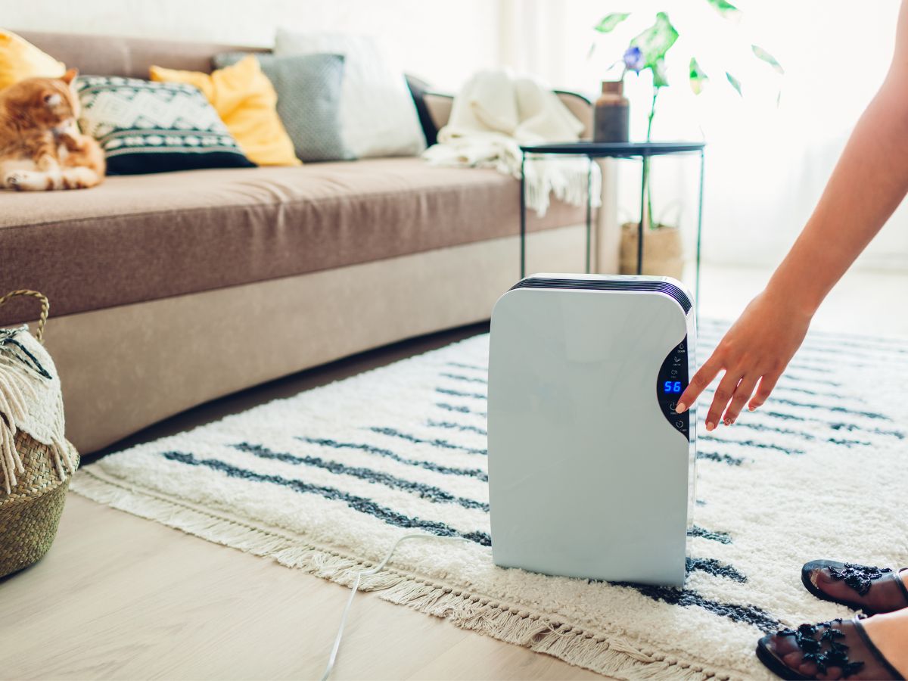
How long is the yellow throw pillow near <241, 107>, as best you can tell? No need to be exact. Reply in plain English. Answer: About 52 centimeters.
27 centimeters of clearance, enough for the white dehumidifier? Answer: No
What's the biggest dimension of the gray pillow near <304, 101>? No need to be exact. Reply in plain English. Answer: 40 centimeters, roughly.
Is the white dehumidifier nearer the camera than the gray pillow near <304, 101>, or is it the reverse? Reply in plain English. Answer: I'd say the white dehumidifier.
